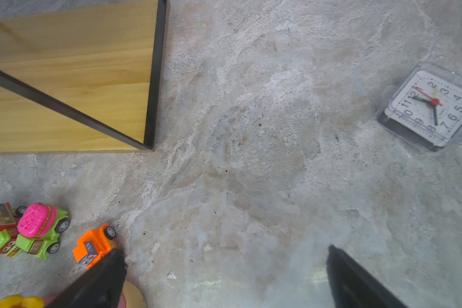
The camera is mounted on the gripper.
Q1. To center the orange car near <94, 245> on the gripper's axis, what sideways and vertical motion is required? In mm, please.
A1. 122 millimeters left, 89 millimeters down

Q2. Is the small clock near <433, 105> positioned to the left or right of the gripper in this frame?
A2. right

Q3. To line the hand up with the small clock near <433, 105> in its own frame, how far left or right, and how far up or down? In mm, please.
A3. 180 millimeters right, 28 millimeters up

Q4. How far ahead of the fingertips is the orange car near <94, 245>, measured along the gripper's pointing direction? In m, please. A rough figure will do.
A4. 0.08 meters

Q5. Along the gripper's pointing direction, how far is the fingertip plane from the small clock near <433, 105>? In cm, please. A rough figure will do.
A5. 11 centimeters

